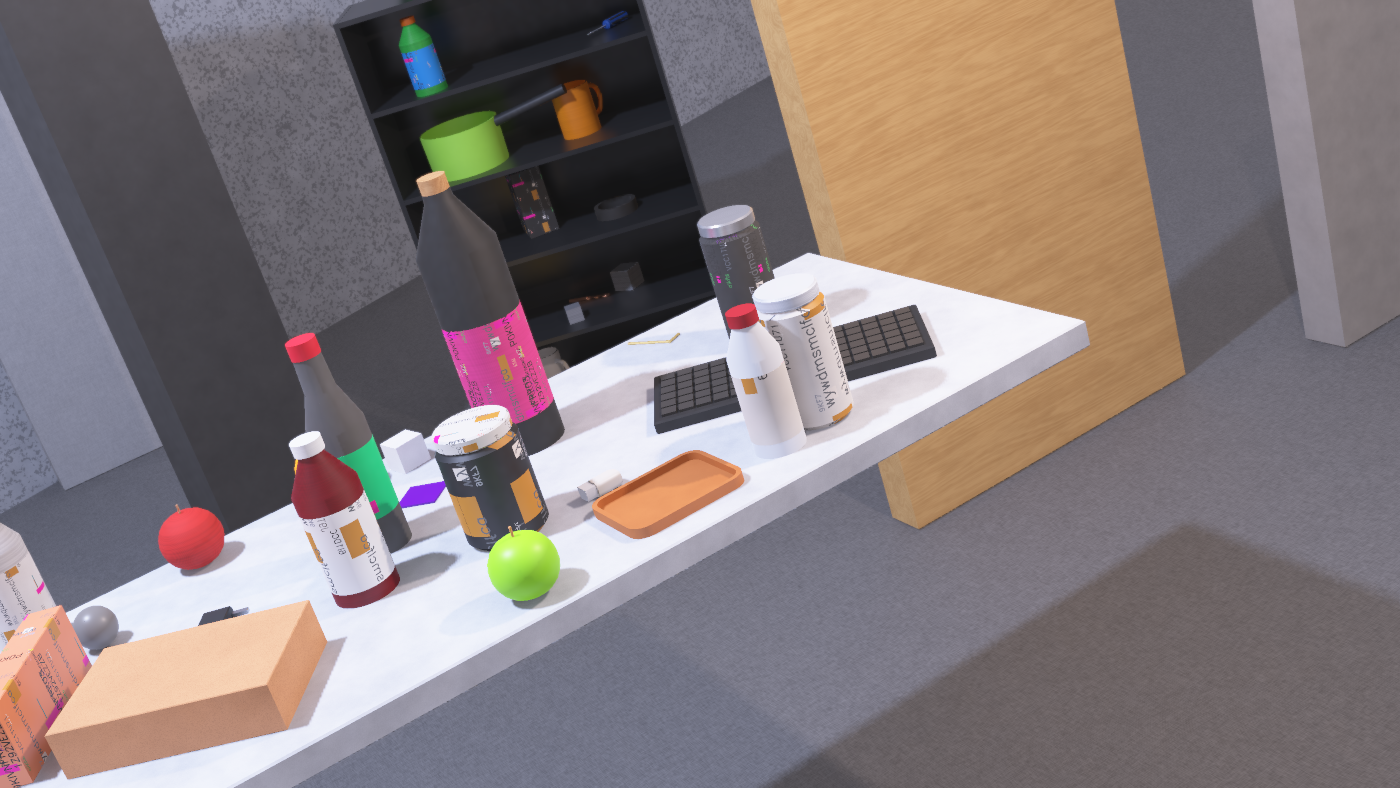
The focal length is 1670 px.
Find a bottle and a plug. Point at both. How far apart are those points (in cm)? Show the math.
Bottle: pixel (340, 526), depth: about 154.8 cm
Plug: pixel (600, 485), depth: about 164.3 cm
Gap across the image: about 23.7 cm
Depth gap = 164.3 - 154.8 = 9.5 cm
Total distance = sqrt(gap across the image^2 + depth gap^2) = sqrt(23.7^2 + 9.5^2) = 25.5 cm
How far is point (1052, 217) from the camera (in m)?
2.817
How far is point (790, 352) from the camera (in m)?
1.610
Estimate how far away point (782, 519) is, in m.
2.993
